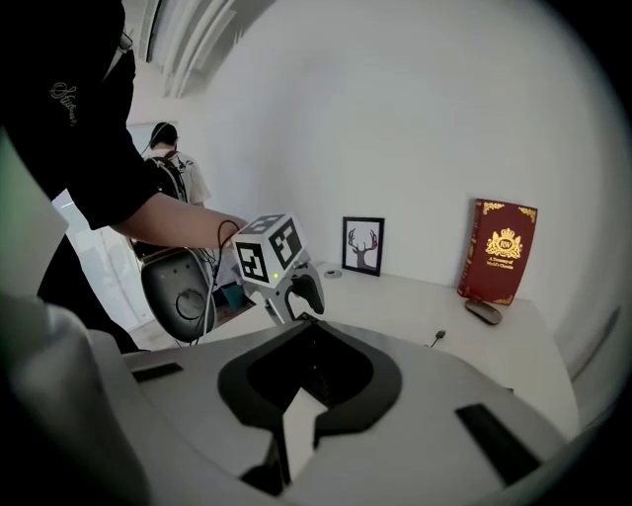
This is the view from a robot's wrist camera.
Which is nearest the camera out of pixel (396, 153) and pixel (344, 248)?
Answer:
pixel (396, 153)
How far is pixel (260, 261) from me, looking through this camera, in millimeters? Number only.
Answer:
164
Which one's further back, pixel (363, 152) or pixel (299, 287)?
Answer:
pixel (363, 152)
is pixel (267, 121) nearer to camera compared to pixel (424, 270)
Answer:
no
Give an estimate of the distance between pixel (299, 287) and pixel (260, 261). Report lengths in millimeters. Number only.
Answer:
127
